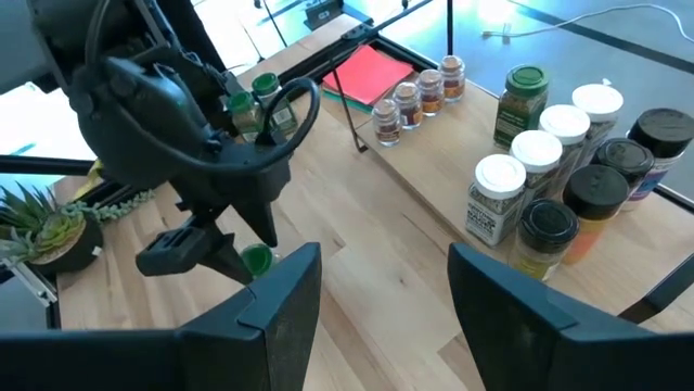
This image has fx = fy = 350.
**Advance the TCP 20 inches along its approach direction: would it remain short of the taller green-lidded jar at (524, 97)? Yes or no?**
no

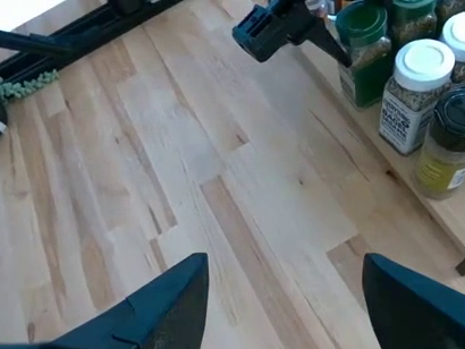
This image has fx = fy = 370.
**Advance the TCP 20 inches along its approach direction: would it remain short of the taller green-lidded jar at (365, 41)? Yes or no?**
no

